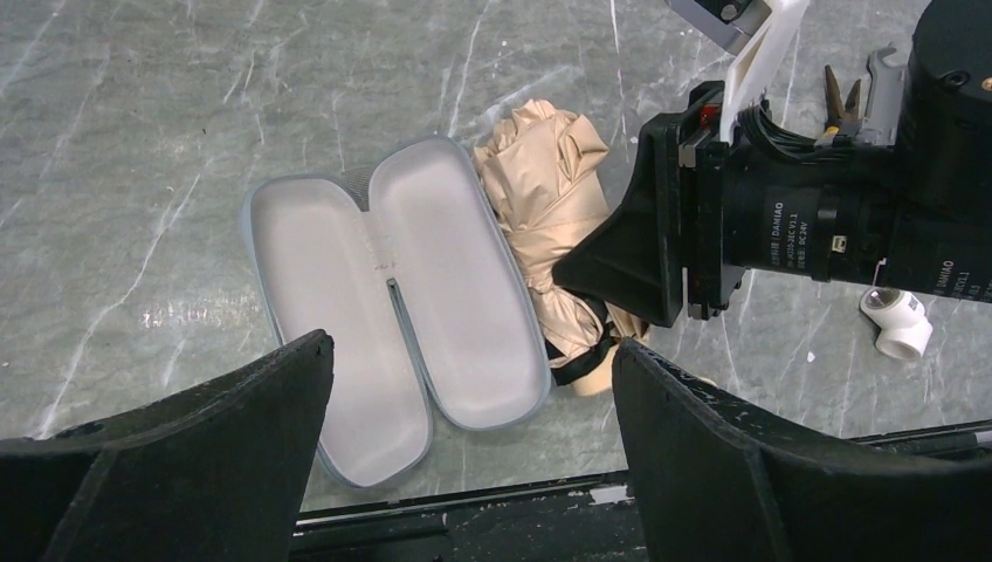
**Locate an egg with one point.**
I don't see the egg anywhere in the frame.

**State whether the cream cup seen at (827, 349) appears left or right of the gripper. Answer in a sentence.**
No cream cup in view, so I can't say.

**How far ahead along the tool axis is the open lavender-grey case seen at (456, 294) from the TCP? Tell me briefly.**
Around 12.9 cm forward.

